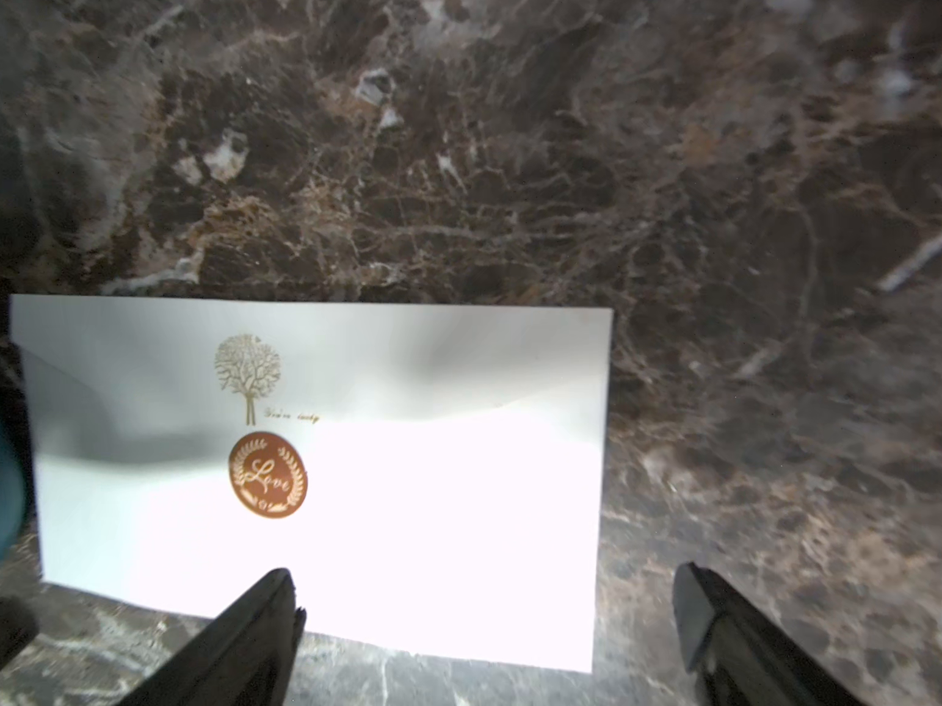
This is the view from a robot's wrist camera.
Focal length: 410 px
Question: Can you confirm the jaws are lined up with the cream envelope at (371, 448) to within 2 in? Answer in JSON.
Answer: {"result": true}

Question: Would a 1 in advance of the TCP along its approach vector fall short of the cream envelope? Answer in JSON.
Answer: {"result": true}

